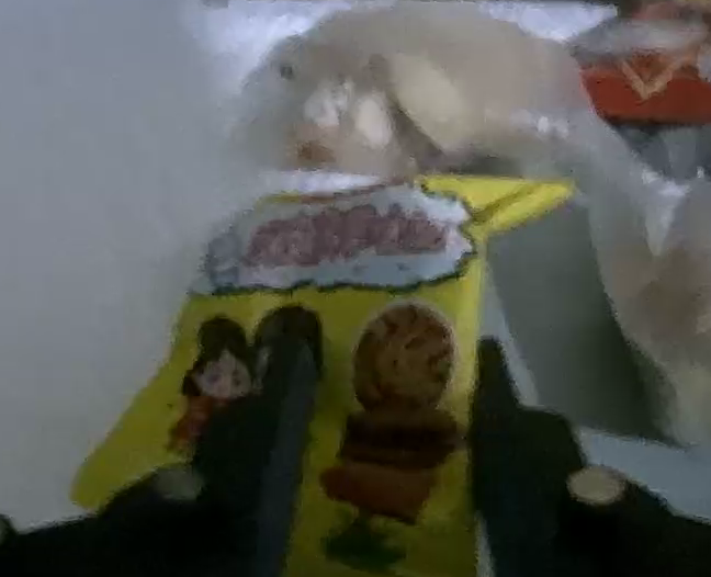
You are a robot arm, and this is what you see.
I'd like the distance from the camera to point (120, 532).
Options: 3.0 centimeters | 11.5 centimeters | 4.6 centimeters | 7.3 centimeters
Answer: 7.3 centimeters
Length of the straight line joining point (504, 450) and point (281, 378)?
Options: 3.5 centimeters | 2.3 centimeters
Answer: 3.5 centimeters
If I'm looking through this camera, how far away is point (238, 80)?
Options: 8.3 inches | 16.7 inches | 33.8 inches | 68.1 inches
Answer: 8.3 inches
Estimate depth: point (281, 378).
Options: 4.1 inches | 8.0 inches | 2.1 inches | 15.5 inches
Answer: 4.1 inches
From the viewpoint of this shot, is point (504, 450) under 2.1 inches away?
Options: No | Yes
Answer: No
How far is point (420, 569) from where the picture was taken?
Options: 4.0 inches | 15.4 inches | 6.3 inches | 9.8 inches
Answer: 4.0 inches
